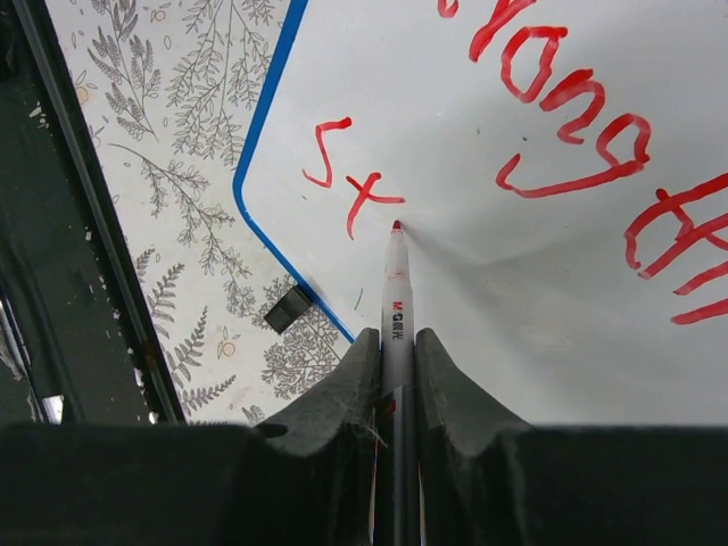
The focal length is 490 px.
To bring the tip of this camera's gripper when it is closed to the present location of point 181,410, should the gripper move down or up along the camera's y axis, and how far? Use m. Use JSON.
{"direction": "down", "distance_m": 0.060}

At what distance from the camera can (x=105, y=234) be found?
300 millimetres

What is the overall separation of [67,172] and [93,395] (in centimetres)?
13.2

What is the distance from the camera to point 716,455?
31 millimetres

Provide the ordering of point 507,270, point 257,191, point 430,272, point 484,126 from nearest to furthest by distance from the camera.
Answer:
1. point 484,126
2. point 507,270
3. point 430,272
4. point 257,191

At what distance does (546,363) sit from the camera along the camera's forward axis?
17.6cm

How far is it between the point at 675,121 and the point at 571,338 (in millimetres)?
79

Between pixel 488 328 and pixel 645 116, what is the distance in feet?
0.32

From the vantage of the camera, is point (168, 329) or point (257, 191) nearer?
point (257, 191)

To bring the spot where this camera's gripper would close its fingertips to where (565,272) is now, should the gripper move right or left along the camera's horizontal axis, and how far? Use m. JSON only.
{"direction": "right", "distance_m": 0.053}

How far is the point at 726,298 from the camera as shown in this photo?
0.12 metres

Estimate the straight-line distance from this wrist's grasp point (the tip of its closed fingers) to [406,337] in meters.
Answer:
0.006

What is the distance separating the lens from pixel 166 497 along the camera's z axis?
32 mm

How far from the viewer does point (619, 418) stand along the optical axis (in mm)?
166

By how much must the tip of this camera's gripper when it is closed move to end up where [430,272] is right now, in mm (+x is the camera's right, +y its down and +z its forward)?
(16, -20, 44)

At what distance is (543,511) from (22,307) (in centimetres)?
34.7

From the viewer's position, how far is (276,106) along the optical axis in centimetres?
20.1

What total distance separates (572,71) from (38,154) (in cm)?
30.7

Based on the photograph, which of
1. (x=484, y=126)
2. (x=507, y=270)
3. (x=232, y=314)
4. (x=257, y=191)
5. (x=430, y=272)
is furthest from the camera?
(x=232, y=314)

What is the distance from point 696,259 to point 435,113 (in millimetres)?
86

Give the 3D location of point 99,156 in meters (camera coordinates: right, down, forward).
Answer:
(-0.155, -0.069, 0.301)

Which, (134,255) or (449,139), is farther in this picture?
(134,255)

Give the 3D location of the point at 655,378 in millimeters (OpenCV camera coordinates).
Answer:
(93, 33, 149)

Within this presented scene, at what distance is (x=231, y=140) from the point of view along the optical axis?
0.29 metres

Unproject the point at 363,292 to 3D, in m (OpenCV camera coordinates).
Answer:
(0.000, 0.009, 0.230)

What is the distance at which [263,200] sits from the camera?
0.799ft

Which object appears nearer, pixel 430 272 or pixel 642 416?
pixel 642 416
